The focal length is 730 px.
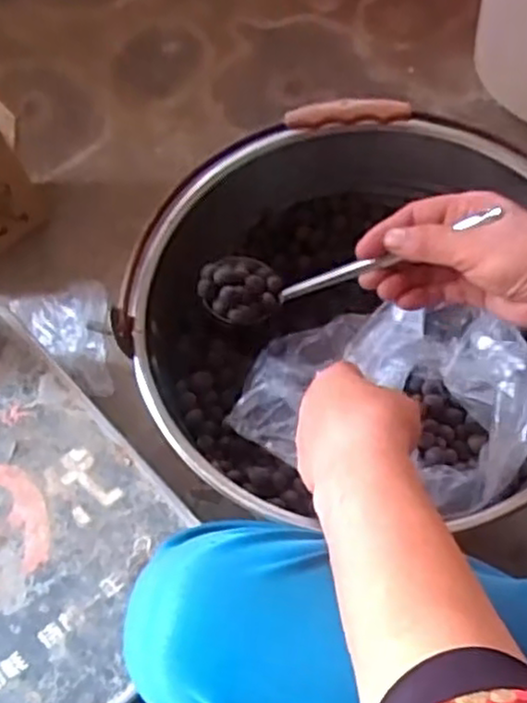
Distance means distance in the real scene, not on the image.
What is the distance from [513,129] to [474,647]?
0.91m

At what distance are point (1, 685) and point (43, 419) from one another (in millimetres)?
246

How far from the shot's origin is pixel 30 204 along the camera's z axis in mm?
962

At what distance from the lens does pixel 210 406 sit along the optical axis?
54.2 cm

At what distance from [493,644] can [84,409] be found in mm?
549

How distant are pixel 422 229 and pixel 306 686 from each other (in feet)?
0.91

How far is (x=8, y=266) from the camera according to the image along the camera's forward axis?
933 millimetres

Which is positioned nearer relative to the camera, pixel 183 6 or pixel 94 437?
pixel 94 437

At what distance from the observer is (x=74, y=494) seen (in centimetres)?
67.3

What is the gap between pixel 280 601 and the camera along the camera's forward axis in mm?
302

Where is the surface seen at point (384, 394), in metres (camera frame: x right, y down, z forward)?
(0.063, 0.024, 0.379)

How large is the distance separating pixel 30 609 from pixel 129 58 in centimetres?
75.0

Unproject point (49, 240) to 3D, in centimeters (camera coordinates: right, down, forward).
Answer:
(-25.1, -11.9, 94.7)

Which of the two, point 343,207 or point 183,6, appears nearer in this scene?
point 343,207

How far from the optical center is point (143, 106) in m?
1.05

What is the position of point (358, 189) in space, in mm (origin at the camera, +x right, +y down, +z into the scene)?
(80, -125, 633)

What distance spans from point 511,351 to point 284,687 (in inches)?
9.97

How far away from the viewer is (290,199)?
2.121 feet

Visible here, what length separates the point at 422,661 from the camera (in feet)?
0.70

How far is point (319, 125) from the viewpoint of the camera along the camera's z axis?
568 mm
